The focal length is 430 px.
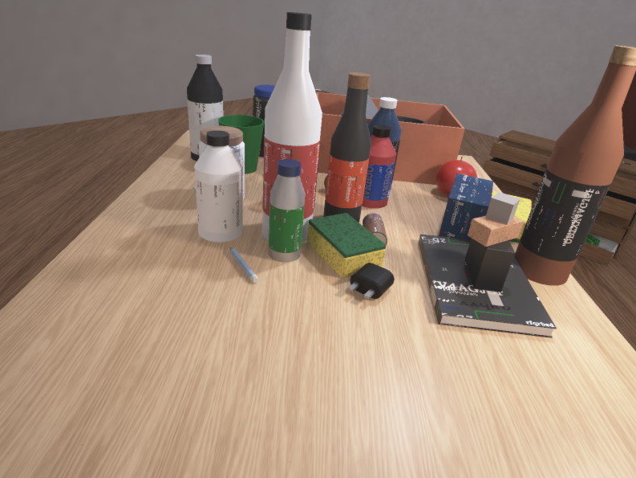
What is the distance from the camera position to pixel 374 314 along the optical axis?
51.6 centimetres

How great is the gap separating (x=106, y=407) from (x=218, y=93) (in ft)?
2.08

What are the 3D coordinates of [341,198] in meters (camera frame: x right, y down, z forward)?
(0.035, -0.062, 0.662)

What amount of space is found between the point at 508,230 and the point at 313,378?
30.1cm

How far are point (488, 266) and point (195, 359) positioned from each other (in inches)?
14.11

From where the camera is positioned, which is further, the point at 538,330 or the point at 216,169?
the point at 216,169

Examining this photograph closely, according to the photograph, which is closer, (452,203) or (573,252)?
(573,252)

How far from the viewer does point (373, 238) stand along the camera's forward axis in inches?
23.55

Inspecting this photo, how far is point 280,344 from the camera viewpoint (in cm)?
46.0

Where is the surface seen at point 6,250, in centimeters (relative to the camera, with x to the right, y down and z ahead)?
(-127.5, 4.6, 177.4)

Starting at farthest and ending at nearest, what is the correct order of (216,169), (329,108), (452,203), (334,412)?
(329,108)
(452,203)
(216,169)
(334,412)

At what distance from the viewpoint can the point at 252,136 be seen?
81.6 cm

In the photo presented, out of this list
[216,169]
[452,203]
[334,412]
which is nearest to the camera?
[334,412]

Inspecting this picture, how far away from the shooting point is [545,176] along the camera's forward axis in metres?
0.57

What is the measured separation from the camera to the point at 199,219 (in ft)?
2.05

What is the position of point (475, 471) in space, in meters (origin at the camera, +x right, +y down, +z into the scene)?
(0.129, 0.189, 0.354)

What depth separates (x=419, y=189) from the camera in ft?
2.85

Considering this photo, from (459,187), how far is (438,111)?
38.5cm

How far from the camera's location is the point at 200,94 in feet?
2.71

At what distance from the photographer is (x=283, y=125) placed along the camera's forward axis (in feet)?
1.81

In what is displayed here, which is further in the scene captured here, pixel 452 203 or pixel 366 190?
pixel 366 190

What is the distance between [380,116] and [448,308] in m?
0.40

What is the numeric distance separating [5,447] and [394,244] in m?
0.51
